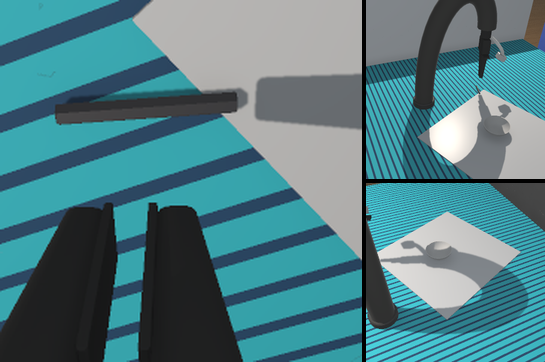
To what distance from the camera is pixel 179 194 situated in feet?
0.644

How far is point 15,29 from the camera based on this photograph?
16.0 centimetres

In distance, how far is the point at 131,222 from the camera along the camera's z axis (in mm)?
202

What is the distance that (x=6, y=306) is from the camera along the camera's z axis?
0.222 metres

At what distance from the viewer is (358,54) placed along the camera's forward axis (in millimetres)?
167

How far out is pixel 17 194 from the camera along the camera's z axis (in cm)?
19.3

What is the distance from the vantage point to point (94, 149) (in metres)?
0.184

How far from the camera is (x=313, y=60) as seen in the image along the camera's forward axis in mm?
168

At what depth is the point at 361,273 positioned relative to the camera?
222 mm
